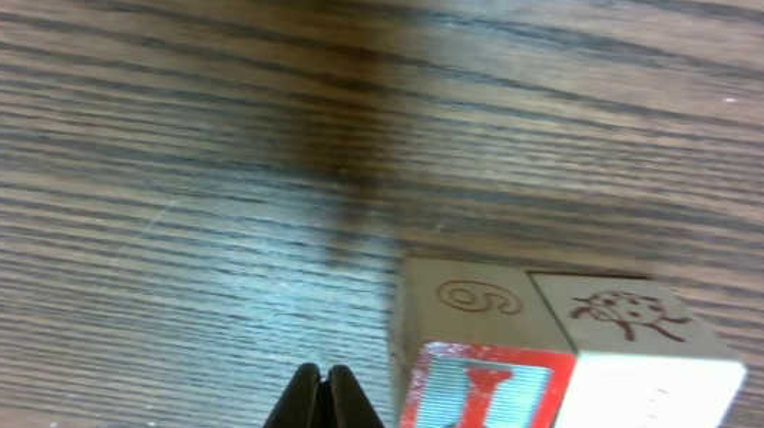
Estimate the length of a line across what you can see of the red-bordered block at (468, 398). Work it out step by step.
Physical size ~ 2.9 cm
Edges: (407, 392), (558, 408)
Apparent size = sqrt((558 - 407)**2 + (408 - 392)**2) = 152 px
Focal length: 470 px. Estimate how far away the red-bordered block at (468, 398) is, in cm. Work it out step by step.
Depth = focal length * physical size / apparent size = 470 * 2.9 / 152 = 9.0 cm
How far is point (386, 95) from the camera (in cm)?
9.6
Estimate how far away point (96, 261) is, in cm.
11.8
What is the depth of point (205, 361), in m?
0.13
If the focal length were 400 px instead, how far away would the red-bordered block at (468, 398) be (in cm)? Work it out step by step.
Depth = focal length * physical size / apparent size = 400 * 2.9 / 152 = 7.6 cm
